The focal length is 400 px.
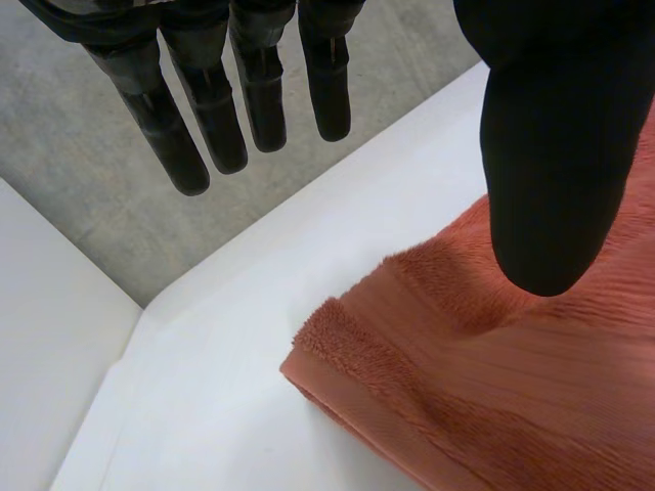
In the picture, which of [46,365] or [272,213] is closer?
[46,365]

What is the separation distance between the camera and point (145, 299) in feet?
2.123

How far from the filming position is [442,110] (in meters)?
0.521

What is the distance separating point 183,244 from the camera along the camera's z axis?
2.068ft

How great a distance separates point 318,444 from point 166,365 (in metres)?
0.243

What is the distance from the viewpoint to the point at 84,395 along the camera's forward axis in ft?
1.403

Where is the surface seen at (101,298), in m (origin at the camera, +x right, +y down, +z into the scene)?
(-0.319, 0.069, 0.561)

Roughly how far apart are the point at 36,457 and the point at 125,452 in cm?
10.5

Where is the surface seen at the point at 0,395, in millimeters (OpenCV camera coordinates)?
(-291, 130, 354)

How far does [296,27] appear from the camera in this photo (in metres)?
0.549

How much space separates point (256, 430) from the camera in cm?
23.8

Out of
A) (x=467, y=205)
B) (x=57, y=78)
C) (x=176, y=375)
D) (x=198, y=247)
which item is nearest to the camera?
(x=467, y=205)

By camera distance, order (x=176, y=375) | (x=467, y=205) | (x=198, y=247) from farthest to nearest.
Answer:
(x=198, y=247) > (x=176, y=375) > (x=467, y=205)

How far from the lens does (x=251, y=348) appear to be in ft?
1.045

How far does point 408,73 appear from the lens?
1.980ft

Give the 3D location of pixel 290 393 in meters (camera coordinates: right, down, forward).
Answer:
(-0.024, 0.089, 0.247)

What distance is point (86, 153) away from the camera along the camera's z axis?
55.7 cm

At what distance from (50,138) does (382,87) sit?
473 millimetres

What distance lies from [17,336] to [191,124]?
33.5 cm

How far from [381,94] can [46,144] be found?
47.8 centimetres

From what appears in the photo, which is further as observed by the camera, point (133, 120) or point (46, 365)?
point (133, 120)

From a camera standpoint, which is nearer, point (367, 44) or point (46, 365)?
point (46, 365)

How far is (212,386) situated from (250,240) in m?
0.284
